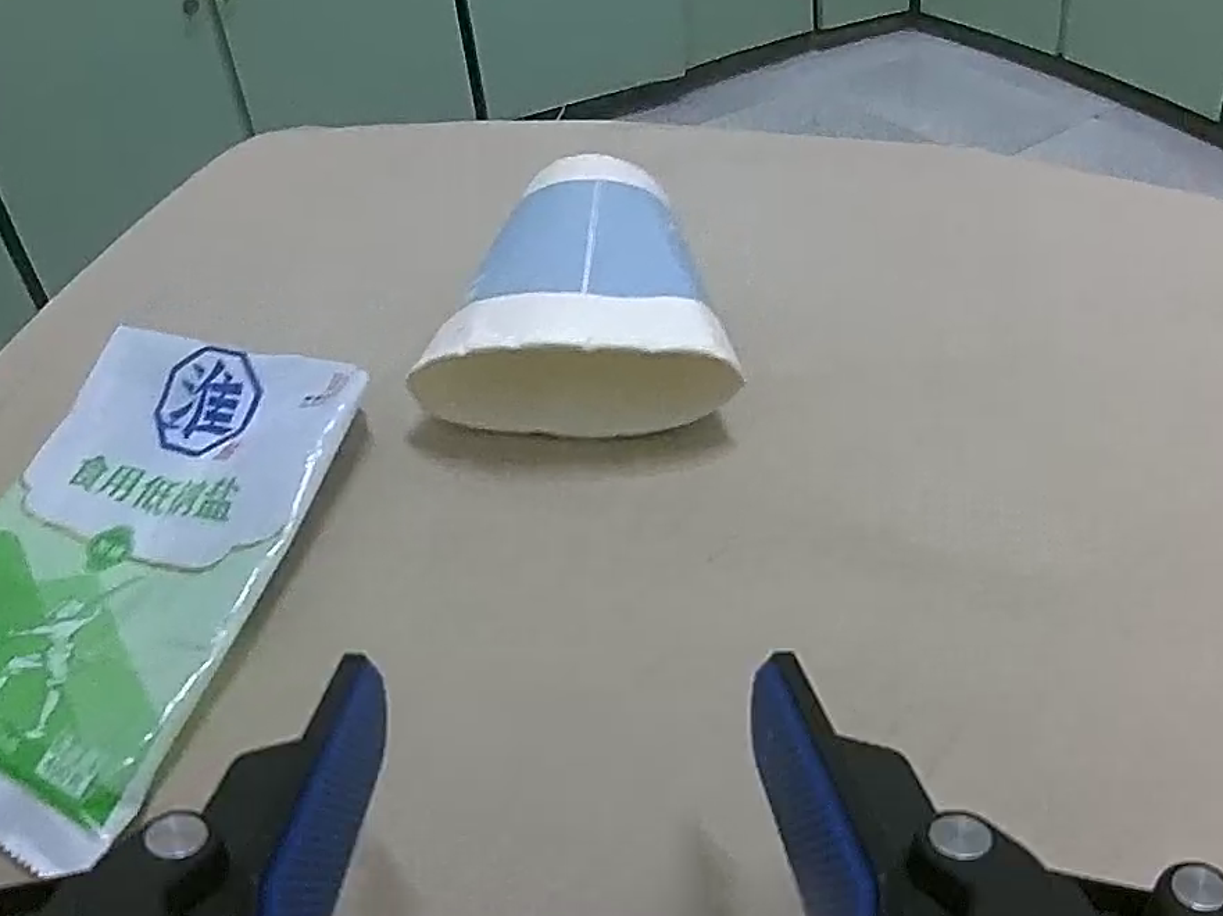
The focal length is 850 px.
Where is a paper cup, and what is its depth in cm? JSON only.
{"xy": [582, 308], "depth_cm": 20.7}
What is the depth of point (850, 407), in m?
0.224
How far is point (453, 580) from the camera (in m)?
0.199
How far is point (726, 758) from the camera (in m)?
0.159
